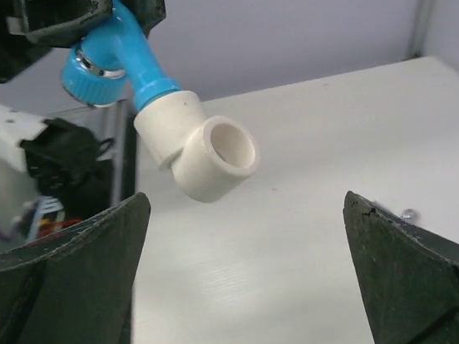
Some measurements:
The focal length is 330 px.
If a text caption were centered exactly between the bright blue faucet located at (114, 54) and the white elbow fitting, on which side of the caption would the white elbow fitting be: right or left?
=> right
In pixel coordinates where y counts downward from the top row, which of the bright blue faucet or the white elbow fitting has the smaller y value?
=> the bright blue faucet
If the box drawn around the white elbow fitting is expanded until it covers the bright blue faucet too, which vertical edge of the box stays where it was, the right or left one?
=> right
